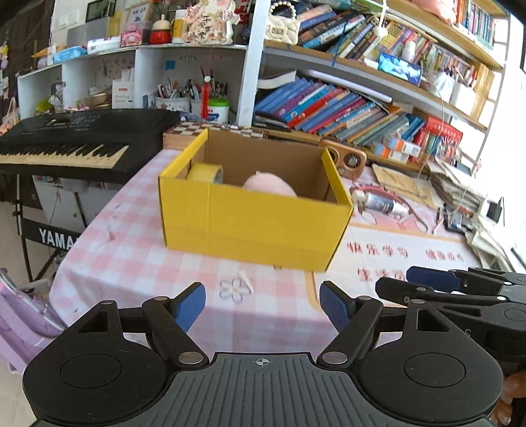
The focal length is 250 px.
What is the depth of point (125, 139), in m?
0.575
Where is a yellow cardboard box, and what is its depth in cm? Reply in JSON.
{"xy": [225, 220], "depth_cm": 30.1}
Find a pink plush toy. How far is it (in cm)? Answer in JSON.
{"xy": [265, 183], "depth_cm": 39.0}
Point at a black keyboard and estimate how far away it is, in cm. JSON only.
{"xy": [107, 146], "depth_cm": 55.7}
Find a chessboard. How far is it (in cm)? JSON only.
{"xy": [176, 138], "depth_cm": 60.2}
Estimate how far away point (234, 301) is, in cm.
29.3
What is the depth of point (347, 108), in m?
0.739
